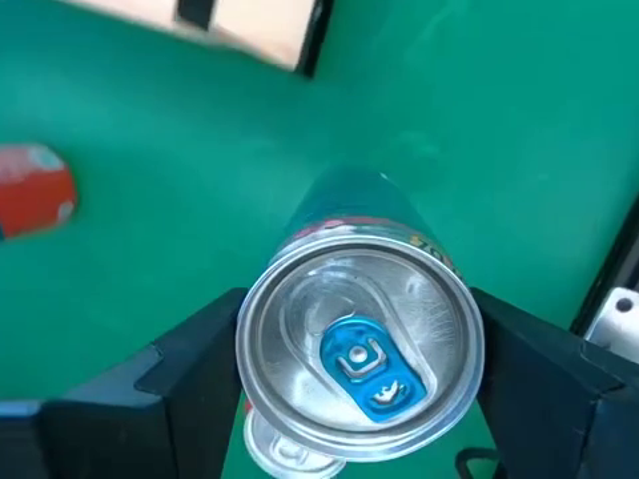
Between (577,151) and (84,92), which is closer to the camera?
(577,151)

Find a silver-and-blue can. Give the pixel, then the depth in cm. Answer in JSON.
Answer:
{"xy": [358, 351], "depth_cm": 8.8}

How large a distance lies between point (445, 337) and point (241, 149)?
24.9 centimetres

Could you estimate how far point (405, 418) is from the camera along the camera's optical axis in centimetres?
9.2

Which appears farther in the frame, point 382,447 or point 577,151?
point 577,151

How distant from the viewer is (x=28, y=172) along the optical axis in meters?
0.288

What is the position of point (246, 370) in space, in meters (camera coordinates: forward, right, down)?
(0.092, -0.015, 0.028)

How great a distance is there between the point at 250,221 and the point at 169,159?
0.248ft

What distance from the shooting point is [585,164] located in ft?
0.895

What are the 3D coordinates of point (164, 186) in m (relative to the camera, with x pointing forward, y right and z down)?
(0.326, -0.117, -0.040)

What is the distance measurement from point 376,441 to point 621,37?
282 mm

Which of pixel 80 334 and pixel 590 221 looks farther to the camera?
pixel 80 334

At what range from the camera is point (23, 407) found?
0.035 m

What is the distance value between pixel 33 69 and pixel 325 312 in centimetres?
34.4

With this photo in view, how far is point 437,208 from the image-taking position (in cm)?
29.5

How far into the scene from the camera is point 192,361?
0.068 meters

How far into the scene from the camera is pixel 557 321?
0.303 meters

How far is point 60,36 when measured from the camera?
1.016 ft
